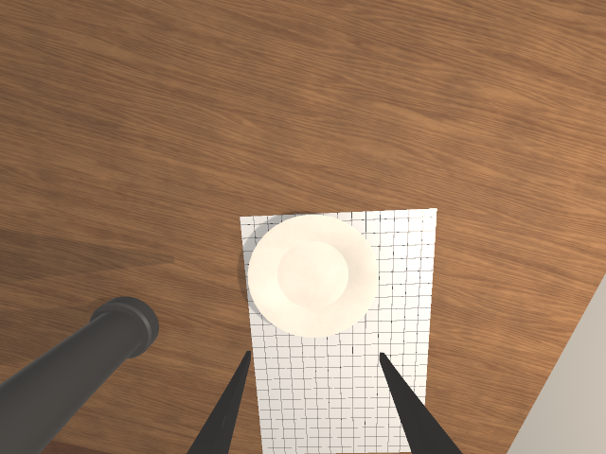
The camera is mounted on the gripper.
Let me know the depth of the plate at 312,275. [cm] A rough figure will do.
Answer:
About 34 cm
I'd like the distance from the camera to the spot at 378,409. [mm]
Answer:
About 381 mm
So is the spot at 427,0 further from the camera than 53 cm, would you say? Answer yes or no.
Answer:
No
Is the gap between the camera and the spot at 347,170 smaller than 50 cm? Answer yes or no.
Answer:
Yes
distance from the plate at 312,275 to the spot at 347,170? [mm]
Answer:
About 149 mm
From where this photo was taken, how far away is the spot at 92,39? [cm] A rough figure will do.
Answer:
About 29 cm
